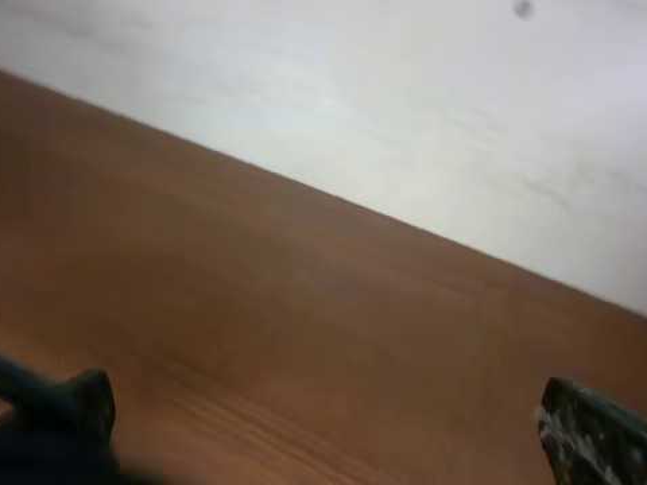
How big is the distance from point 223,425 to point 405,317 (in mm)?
255

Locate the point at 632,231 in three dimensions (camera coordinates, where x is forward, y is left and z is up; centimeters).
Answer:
(58.4, -42.2, 1.6)

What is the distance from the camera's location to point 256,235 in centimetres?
61.4

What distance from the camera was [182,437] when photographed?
388 mm

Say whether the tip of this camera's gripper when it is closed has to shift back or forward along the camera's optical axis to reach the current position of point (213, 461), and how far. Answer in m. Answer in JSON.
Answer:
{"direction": "forward", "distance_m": 0.283}

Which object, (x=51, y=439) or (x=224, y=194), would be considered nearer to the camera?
(x=51, y=439)

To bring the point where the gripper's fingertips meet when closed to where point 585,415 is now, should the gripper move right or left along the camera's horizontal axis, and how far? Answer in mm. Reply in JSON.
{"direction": "right", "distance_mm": 45}

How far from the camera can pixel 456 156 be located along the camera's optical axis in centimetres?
61.5

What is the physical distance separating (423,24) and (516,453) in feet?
1.638

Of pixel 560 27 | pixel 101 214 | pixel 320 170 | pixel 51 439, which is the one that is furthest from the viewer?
pixel 320 170

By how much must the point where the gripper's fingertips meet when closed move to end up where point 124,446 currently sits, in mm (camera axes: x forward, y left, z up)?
(278, 170, -139)

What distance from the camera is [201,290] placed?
52.0 centimetres

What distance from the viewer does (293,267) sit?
579 millimetres

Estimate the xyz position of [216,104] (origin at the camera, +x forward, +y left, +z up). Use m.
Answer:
(0.707, 0.173, 0.223)

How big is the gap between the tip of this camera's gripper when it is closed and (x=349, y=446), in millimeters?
352

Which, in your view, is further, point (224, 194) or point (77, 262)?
point (224, 194)

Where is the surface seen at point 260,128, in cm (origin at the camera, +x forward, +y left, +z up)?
(70.3, 10.0, 18.3)

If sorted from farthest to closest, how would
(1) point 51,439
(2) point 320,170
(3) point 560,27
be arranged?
(2) point 320,170 > (3) point 560,27 > (1) point 51,439

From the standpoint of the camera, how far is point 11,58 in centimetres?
80.7

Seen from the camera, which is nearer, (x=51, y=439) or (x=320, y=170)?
(x=51, y=439)

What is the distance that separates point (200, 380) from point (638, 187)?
580 mm

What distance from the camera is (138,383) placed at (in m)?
0.418

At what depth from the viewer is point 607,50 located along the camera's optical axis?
19.14 inches

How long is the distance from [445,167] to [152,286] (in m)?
0.424

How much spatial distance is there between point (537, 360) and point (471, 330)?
8.6 centimetres

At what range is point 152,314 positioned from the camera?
481mm

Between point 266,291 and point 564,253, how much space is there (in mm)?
440
